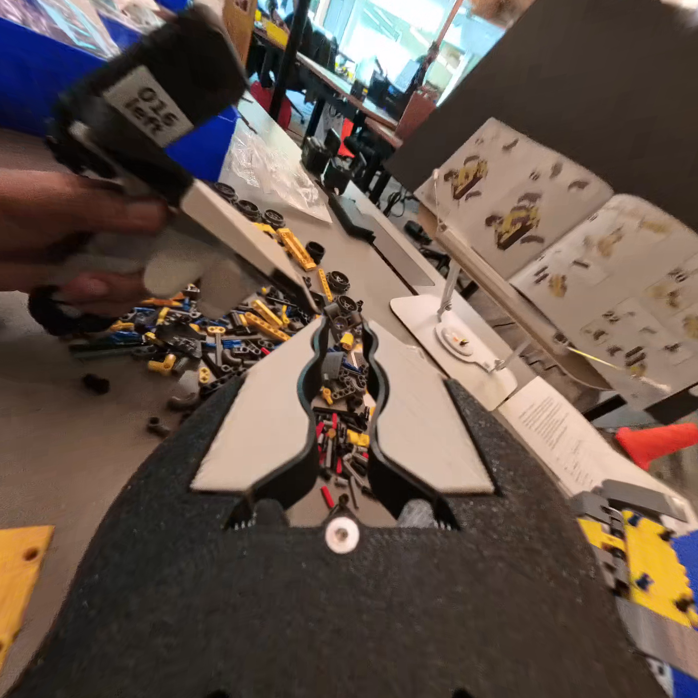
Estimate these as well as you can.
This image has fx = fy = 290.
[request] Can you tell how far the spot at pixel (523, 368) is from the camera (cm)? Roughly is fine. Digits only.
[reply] 56
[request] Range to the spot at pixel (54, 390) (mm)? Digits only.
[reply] 189
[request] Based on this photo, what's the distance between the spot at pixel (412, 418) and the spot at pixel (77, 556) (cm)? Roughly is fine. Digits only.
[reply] 19
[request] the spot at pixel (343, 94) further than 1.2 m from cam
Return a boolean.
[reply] True
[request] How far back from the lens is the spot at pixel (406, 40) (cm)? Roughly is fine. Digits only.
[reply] 493
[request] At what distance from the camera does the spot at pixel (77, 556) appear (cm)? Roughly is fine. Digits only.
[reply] 15
